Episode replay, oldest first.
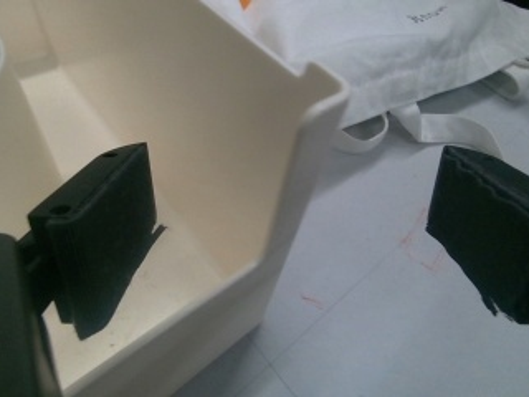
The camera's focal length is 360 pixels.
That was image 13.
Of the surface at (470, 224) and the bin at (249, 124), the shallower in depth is the surface at (470, 224).
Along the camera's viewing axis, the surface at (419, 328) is 19.8 cm out.
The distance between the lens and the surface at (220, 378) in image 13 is 17.1 cm.
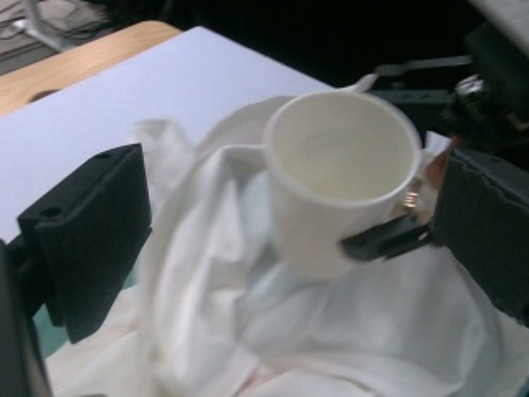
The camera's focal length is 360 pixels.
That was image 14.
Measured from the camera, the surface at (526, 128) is 16.5 cm away.
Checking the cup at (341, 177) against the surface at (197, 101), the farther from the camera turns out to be the surface at (197, 101).
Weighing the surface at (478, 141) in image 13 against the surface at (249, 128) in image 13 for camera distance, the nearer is the surface at (249, 128) in image 13.
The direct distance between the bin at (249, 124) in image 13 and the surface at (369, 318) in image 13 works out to 13.9 cm.
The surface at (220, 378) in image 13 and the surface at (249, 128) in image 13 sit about 12.4 cm from each other.
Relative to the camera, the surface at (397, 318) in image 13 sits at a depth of 20.0 cm.
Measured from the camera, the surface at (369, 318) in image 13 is 19.8 cm away.
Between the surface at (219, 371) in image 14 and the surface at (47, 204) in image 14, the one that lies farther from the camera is the surface at (219, 371) in image 14.
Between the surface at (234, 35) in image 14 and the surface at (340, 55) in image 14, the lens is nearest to the surface at (340, 55) in image 14.
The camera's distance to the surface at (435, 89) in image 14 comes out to 20.1 cm.
